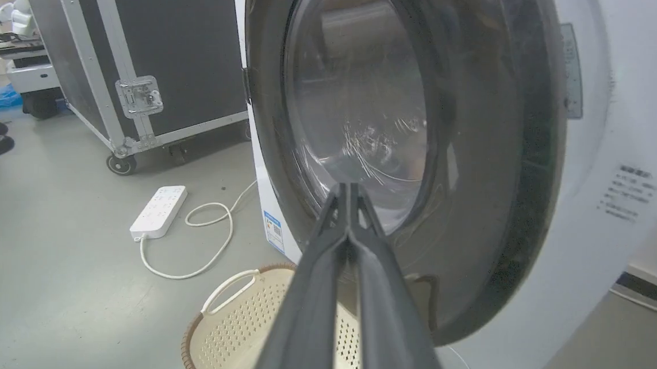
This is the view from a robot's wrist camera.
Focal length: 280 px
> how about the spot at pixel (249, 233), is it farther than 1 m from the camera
no
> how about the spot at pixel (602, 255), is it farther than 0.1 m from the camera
yes
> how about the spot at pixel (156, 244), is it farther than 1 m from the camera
no
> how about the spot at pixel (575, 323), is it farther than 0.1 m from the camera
yes
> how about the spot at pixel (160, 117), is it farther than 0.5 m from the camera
yes
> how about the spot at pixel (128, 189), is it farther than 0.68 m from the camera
yes
